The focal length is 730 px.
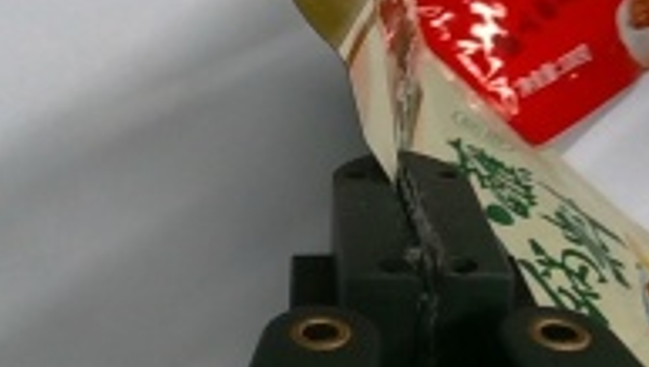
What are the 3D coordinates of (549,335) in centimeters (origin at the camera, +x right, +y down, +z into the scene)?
(2.1, 1.4, 7.0)

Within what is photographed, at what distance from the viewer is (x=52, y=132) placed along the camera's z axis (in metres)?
0.177

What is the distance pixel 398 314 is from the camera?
78mm

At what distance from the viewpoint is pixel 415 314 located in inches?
3.04

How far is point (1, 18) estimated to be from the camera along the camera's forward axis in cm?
18.8

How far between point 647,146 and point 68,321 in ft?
0.623

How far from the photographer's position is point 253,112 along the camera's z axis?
19.8 centimetres

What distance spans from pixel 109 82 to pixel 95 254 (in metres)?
0.049

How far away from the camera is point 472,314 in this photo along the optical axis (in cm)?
7.6

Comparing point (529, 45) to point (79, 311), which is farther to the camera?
point (529, 45)

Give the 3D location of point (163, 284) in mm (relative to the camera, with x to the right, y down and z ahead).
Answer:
(-36, 23, 166)

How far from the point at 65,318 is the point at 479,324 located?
10.7 cm

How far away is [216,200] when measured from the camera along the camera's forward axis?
0.594 ft

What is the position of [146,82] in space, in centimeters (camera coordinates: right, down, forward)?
(-4.7, -2.7, 19.2)

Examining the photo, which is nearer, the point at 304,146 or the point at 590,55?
the point at 304,146

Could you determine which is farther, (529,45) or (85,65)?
(529,45)

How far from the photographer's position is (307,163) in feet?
0.643

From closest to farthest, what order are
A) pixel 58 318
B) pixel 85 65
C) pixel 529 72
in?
1. pixel 58 318
2. pixel 85 65
3. pixel 529 72

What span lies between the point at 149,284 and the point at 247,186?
36 millimetres

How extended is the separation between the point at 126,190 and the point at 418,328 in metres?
0.114

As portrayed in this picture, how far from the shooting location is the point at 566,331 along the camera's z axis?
2.73 inches

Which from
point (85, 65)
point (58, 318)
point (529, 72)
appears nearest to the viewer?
point (58, 318)

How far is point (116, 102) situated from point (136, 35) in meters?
0.024
